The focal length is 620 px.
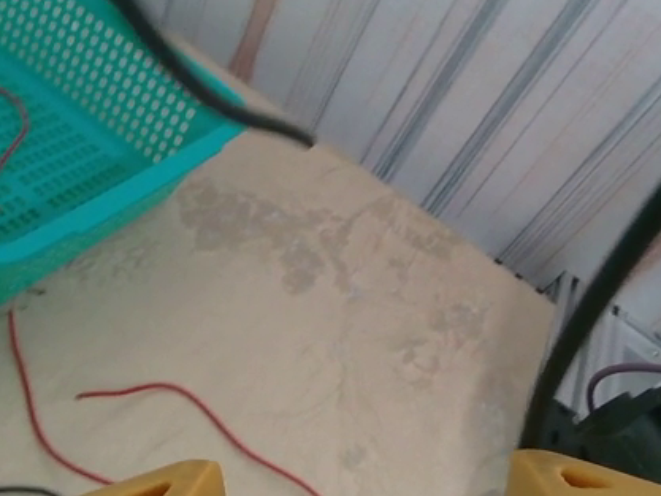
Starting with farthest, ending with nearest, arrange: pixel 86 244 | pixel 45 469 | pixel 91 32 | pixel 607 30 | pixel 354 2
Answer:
pixel 354 2
pixel 607 30
pixel 91 32
pixel 86 244
pixel 45 469

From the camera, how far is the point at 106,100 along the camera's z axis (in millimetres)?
547

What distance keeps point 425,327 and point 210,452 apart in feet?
0.796

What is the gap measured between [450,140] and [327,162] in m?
0.151

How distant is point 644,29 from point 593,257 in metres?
0.260

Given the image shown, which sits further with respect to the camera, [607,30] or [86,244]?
[607,30]

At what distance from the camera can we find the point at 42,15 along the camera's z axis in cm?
54.2

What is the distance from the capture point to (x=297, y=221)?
1.961 ft

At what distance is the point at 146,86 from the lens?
526 mm

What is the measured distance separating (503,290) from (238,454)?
360 millimetres

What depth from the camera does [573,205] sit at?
693mm

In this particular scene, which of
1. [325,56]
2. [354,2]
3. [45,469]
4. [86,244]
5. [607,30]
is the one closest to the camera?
[45,469]

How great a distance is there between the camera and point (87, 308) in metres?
0.446

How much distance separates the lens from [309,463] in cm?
43.7

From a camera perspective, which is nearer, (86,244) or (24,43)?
(86,244)

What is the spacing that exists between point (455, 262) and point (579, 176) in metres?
0.170

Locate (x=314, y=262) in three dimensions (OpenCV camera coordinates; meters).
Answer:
(-0.014, 0.013, 0.572)

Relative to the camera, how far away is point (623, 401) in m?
0.411

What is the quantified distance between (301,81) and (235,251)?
1.004 feet

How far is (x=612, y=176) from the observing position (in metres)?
0.658

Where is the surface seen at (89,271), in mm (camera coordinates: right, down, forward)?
(-179, 18, 467)

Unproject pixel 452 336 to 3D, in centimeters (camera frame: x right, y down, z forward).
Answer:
(11.6, 8.4, 58.2)

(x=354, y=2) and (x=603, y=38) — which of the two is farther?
(x=354, y=2)
